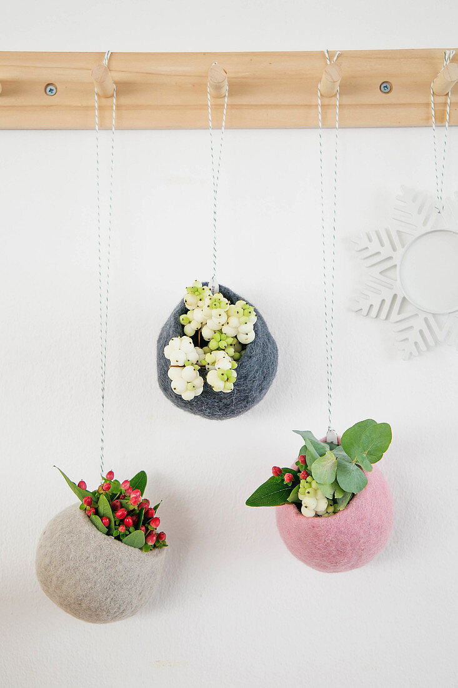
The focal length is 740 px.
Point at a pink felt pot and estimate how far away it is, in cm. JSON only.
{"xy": [342, 530], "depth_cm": 56.9}
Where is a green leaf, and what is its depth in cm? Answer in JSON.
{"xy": [273, 492], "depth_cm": 58.9}
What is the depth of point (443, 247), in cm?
66.5
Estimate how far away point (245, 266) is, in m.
0.682
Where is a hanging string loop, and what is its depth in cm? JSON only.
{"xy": [101, 270], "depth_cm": 68.4}
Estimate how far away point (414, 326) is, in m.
0.671
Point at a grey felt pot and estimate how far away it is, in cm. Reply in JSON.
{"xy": [246, 371], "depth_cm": 58.7}
